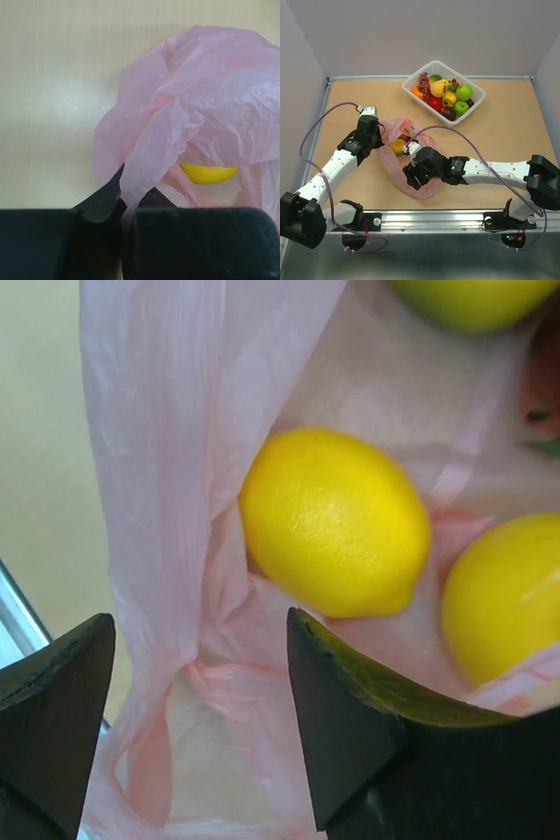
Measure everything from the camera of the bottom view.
- Does the yellow lemon near (337, 521) lie left or right of the jaws?
- The yellow lemon near (337, 521)? right.
- How deep is the yellow-orange round fruit near (513, 593) relative to the fingertips, in the gripper's pointing direction?
- About 1.8cm, forward only.
- Does the end effector need a leftward or rightward shift to align with the yellow-orange round fruit near (513, 593)?
- I'd say right.
- Along the gripper's forward direction, how far do the fingertips have left to the yellow lemon near (337, 521)?
- Estimated 4.7cm.
